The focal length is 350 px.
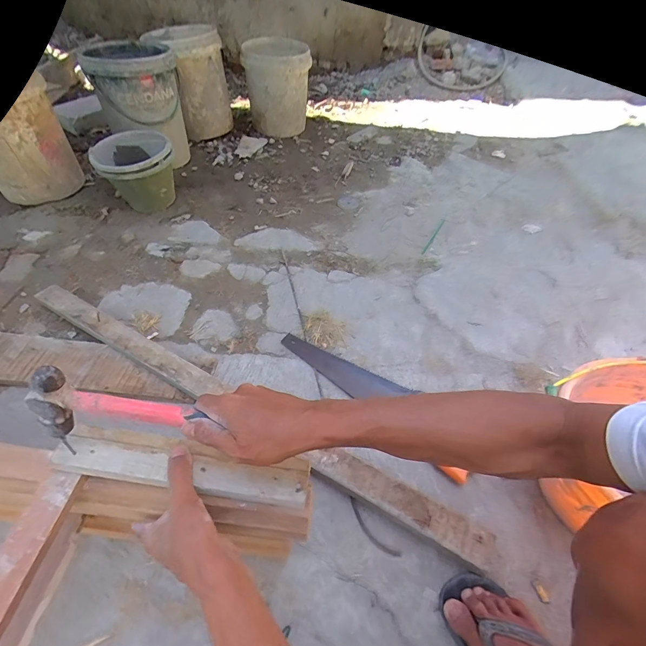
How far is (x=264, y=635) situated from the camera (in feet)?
0.948

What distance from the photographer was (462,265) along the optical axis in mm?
1078

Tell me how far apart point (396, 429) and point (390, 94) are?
1.710 metres

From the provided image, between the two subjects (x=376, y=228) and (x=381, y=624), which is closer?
(x=381, y=624)

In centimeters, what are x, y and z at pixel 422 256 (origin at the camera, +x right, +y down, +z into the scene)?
(31.5, -21.1, 111.3)

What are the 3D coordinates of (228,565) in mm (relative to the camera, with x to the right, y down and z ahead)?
(-90, 231, 336)

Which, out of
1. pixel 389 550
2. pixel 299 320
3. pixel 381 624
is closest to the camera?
pixel 381 624

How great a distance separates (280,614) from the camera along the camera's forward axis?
1.731 feet

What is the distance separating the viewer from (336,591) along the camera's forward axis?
55.2cm

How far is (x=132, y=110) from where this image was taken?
3.772 feet

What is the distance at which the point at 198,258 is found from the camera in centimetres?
103.5

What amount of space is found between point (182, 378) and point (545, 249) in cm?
112.2

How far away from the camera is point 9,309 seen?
0.889 m

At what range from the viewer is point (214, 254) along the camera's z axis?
104.9 centimetres

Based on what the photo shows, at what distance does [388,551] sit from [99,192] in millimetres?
1395

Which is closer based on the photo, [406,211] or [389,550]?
[389,550]

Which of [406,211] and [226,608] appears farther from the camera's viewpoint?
[406,211]

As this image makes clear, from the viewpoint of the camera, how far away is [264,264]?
1049mm

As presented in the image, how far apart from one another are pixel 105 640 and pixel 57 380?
437 millimetres

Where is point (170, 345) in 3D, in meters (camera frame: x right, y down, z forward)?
(-0.362, 0.053, 0.839)

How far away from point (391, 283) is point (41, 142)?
1.143m

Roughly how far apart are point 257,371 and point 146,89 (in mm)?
994

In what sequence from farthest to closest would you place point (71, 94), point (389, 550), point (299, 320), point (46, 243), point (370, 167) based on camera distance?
point (71, 94), point (370, 167), point (46, 243), point (299, 320), point (389, 550)
